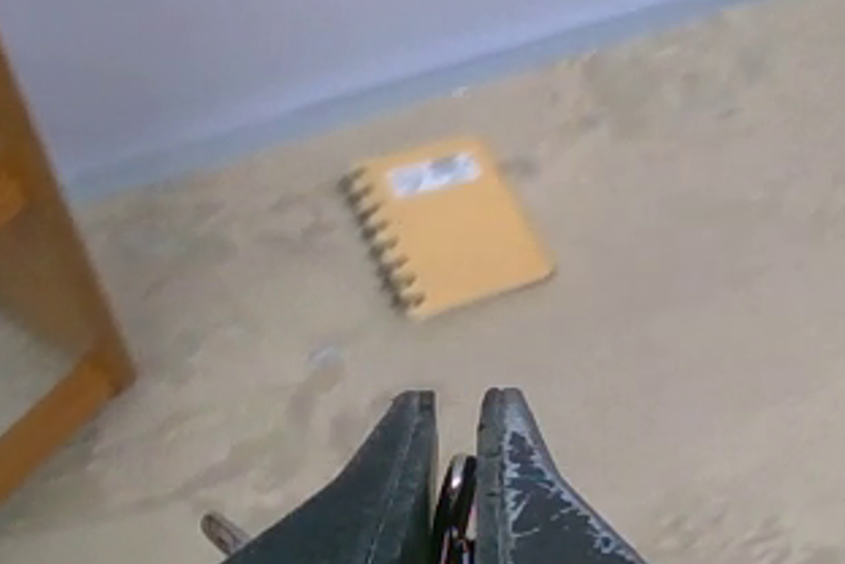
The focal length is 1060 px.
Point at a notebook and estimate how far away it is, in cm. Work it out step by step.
Pixel: (448, 234)
Edge pixels: (375, 254), (512, 196)
Apparent size = sqrt((512 - 375)^2 + (254 - 196)^2) = 149 px
Real size ≈ 8.2 cm
Distance from the camera = focal length * real size / apparent size = 1060 * 8.2 / 149 = 58.3 cm
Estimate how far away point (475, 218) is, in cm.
56.5
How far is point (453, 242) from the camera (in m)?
0.555
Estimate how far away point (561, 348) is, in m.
0.533
